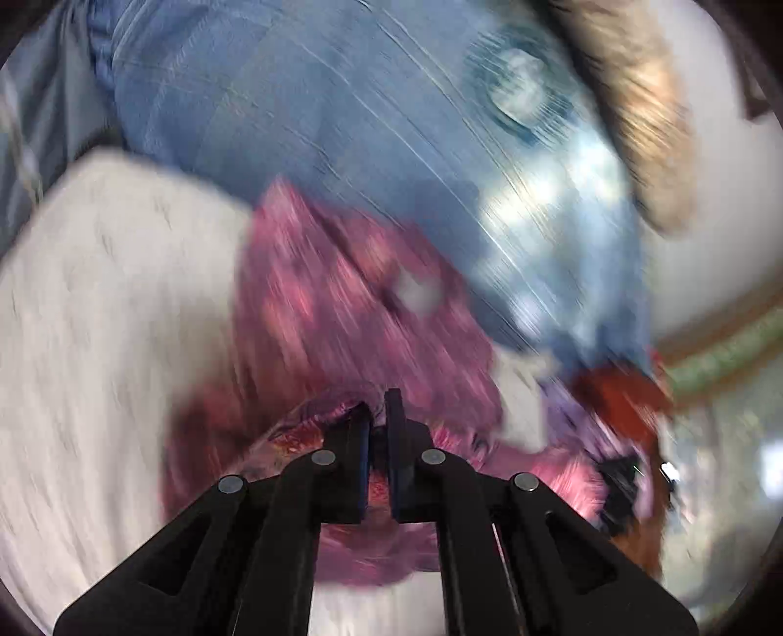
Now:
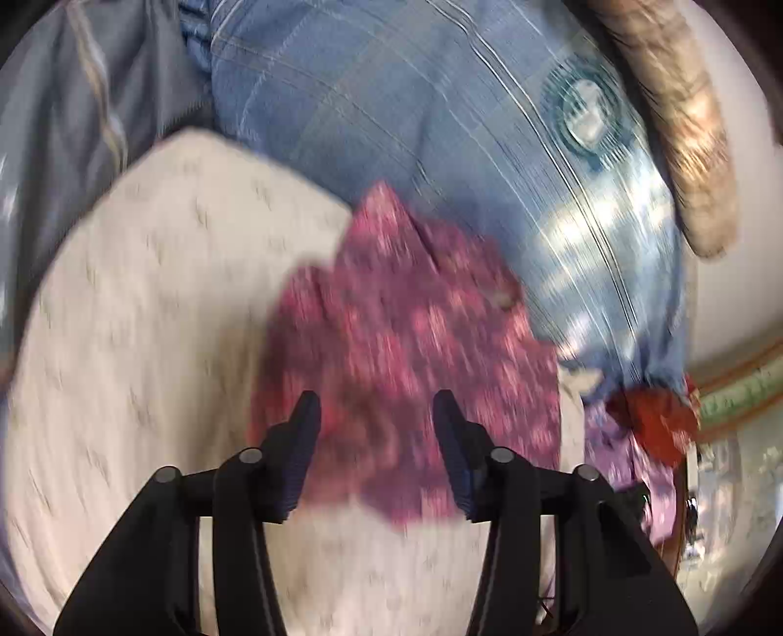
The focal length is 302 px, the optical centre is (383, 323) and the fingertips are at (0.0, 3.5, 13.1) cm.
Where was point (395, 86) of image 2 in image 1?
[294, 78]
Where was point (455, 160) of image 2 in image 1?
[363, 147]
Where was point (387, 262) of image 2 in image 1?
[289, 262]
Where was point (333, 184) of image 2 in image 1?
[236, 188]
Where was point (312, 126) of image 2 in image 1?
[214, 131]
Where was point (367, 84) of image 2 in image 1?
[265, 80]
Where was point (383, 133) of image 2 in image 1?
[283, 129]
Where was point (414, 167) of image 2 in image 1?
[318, 160]
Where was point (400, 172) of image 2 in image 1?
[303, 167]
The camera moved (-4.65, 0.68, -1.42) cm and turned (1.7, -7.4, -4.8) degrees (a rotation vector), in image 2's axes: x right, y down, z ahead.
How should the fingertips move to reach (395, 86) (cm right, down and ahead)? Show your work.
In image 1: (294, 78)
Lens distortion: too large to triangulate
Depth ≈ 21.4 cm
Right of the camera ≈ 1.1 cm
Down from the camera ≈ -21.8 cm
Offset = (right, down, depth) − fingertips = (1.1, -21.8, 21.4) − (0.0, 3.5, 13.1) = (1.1, -25.3, 8.3) cm
Between the fingers? no
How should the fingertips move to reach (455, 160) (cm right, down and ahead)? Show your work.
In image 1: (363, 147)
Lens distortion: too large to triangulate
Depth ≈ 27.2 cm
Right of the camera ≈ 7.5 cm
Down from the camera ≈ -16.8 cm
Offset = (right, down, depth) − fingertips = (7.5, -16.8, 27.2) − (0.0, 3.5, 13.1) = (7.5, -20.3, 14.1) cm
Between the fingers? no
